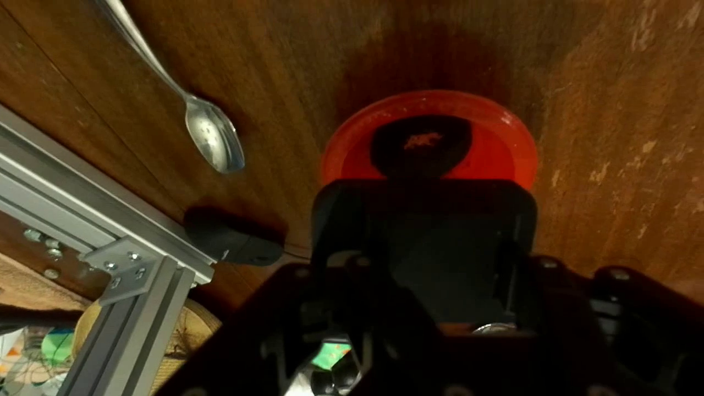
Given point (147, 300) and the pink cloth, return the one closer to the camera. Not in view
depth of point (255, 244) Approximately 0.415 metres
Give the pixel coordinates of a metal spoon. (213, 134)
